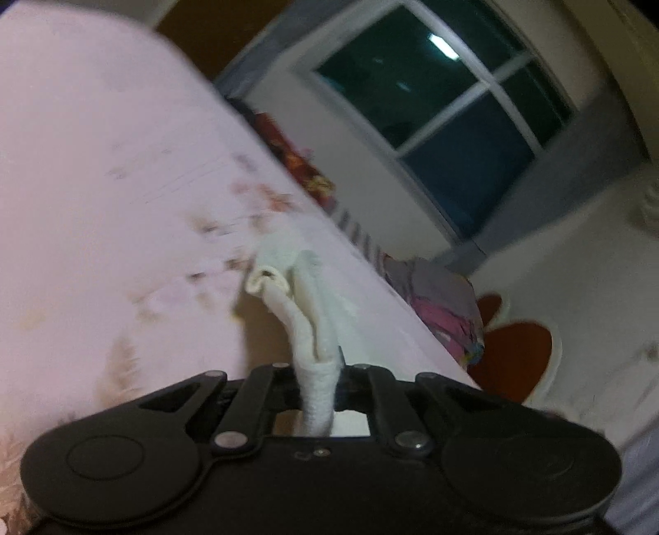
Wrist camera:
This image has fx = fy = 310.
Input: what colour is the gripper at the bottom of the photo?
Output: black
Input: At what distance from the camera does pixel <118, 160> appear? Tell me briefly.
Output: About 21.4 cm from the camera.
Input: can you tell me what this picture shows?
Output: a tilted view of a room where a black gripper is at a piece of white cloth over a pale printed sheet, with a window, curtains and some folded fabric in the background.
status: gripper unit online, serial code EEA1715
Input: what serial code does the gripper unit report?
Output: the gripper unit's serial code is EEA1715.
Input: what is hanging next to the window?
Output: there are grey curtains hanging next to the window.
